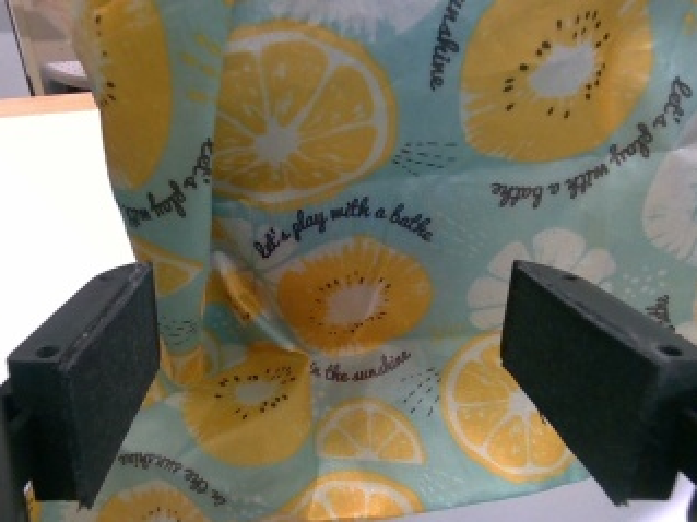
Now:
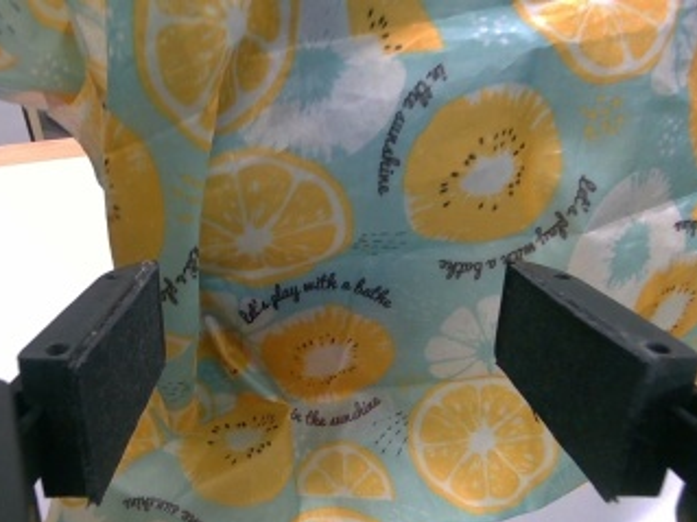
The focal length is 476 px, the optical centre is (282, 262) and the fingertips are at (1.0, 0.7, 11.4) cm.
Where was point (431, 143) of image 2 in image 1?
[499, 23]
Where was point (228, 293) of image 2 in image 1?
[242, 221]
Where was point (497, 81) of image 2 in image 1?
out of view
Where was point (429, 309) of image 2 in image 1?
[476, 243]
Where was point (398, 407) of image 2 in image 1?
[430, 362]
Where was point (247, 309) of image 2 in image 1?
[264, 240]
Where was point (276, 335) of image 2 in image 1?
[296, 272]
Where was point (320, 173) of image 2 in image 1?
[361, 56]
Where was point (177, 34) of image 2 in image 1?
out of view
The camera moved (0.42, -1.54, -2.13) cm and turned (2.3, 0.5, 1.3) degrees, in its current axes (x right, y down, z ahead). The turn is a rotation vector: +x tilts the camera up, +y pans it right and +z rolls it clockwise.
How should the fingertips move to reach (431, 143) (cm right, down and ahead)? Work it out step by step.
Same point in image 1: (499, 23)
Lens distortion: small
With the camera's turn undone = (499, 23) rotated by (-2.3, -0.5, -1.3) degrees = (485, 43)
Parallax in y = 43 - 143 = -100 px
Pixels from centre = 43 - 262 = -219 px
Depth = (focal length · move down - pixels from centre · move ahead) / parallax = (476 · (-1.54) - (-219) · (-2.13)) / (-100) = (-733.04 - 466.47) / (-100) = -1199.51 / (-100) = 12.0 cm
Right of the camera = (x - centre x) · depth / focal length = (431 - 282) · 12.0 / 476 = 3.8 cm
Down from the camera = (y - centre y) · depth / focal length = (143 - 262) · 12.0 / 476 = -3.0 cm
Offset = (right, down, depth) - fingertips = (3.8, -3.0, 12.0) - (1.0, 0.7, 11.4) = (2.8, -3.7, 0.6) cm
Between the fingers? no
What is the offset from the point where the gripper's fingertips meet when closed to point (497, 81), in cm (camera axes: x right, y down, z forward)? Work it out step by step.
Same point in image 1: out of view, so can't triangulate
Depth ≈ 12.2 cm
Right of the camera = (x - centre x) · depth / focal length = (497 - 282) · 12.2 / 476 = 5.5 cm
Down from the camera = (y - centre y) · depth / focal length = (81 - 262) · 12.2 / 476 = -4.6 cm
Offset = (right, down, depth) - fingertips = (5.5, -4.6, 12.2) - (1.0, 0.7, 11.4) = (4.5, -5.3, 0.8) cm
Between the fingers? no
